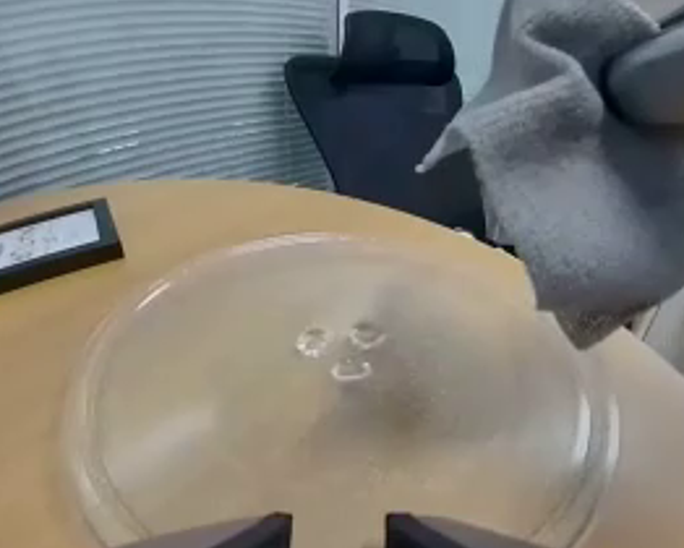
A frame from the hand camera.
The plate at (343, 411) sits 16 centimeters from the camera.
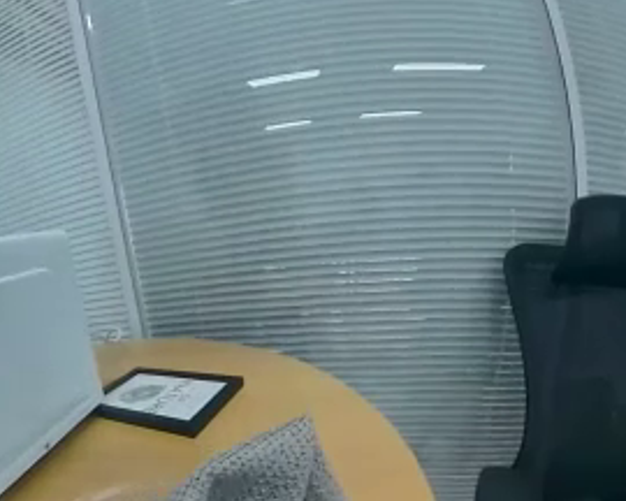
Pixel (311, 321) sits 84 centimeters from the camera.
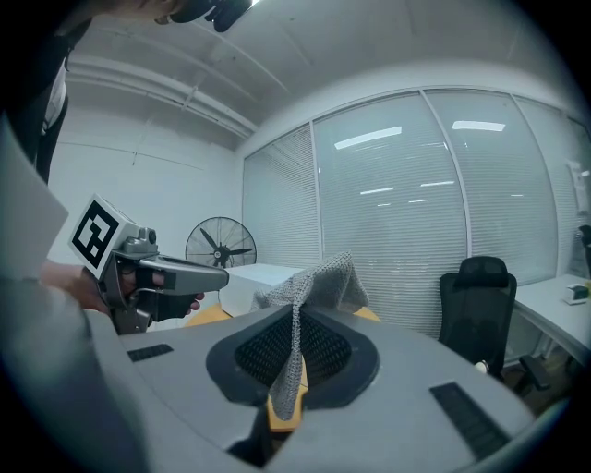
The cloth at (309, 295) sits 11 centimeters from the camera.
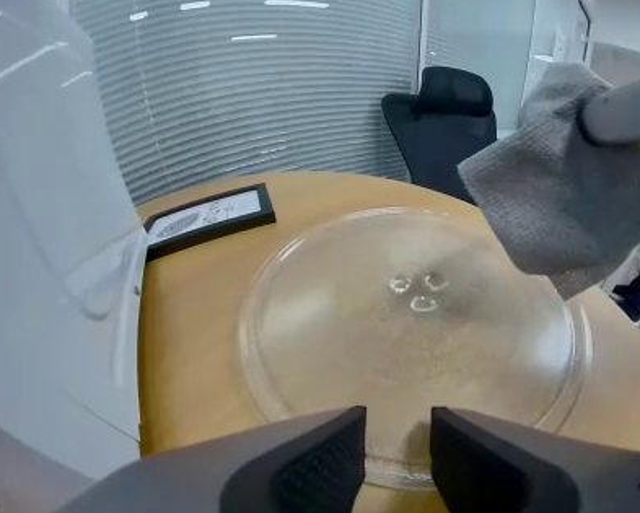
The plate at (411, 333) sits 14 centimeters from the camera.
